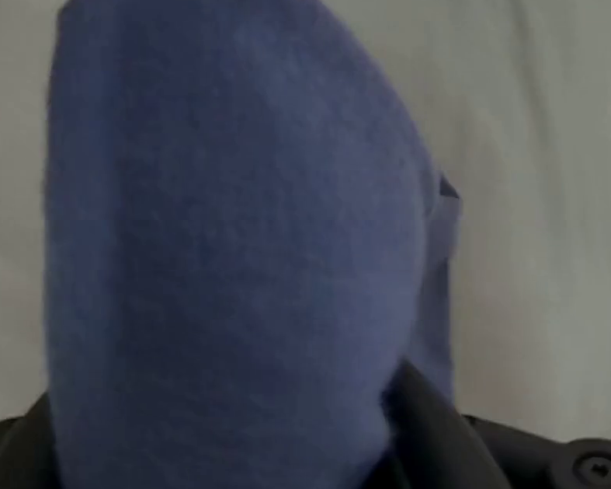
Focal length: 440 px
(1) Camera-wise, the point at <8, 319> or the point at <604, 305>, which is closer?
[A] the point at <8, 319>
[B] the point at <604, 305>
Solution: A
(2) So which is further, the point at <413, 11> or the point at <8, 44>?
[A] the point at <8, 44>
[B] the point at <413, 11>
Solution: B
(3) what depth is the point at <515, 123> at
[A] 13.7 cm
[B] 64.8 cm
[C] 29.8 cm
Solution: C
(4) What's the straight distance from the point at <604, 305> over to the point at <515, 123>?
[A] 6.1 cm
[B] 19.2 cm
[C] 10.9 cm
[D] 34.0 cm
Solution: B
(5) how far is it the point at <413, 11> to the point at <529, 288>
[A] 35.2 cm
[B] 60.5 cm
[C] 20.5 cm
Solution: C
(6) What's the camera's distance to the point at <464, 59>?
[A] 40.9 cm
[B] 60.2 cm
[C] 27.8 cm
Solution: C
